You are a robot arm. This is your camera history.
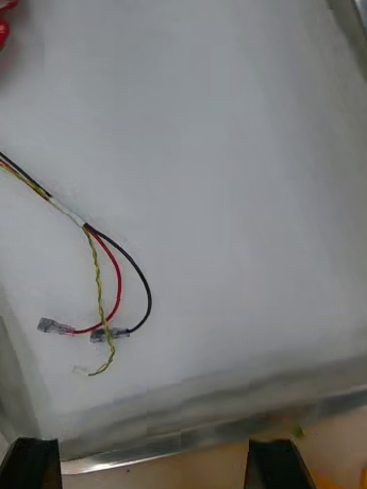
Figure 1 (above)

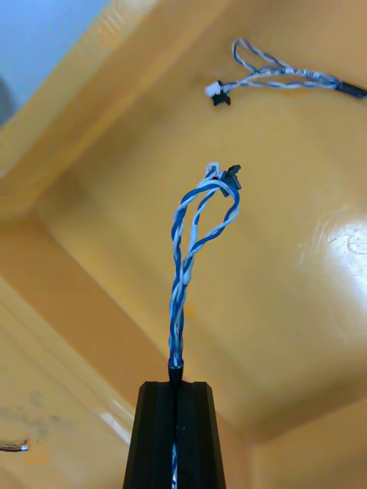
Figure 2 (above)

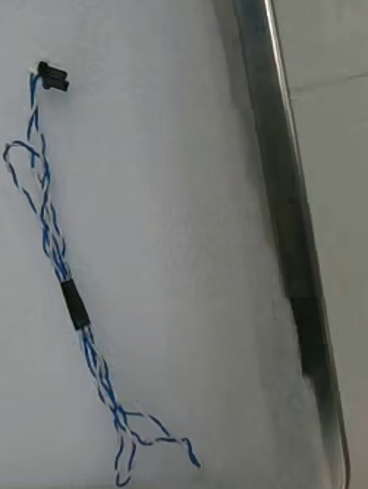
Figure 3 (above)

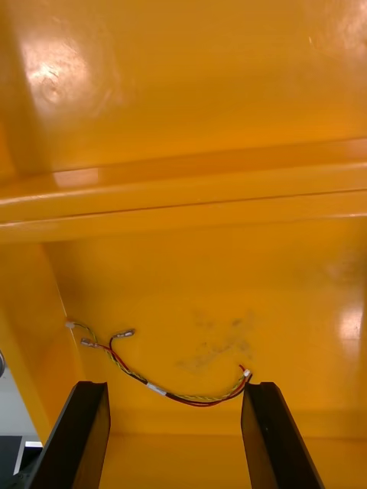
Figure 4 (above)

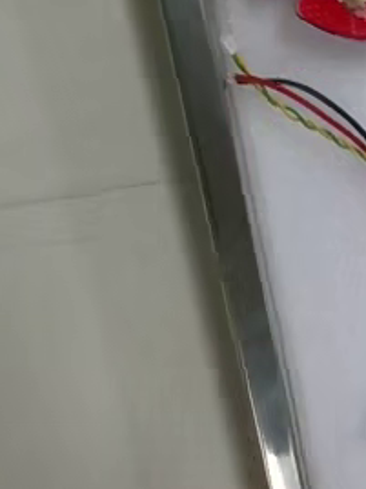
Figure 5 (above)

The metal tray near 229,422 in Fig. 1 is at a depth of 206 mm.
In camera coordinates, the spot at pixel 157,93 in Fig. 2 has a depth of 200 mm.
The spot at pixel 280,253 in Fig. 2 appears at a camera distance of 223 mm.
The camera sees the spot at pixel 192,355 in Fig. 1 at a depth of 231 mm.
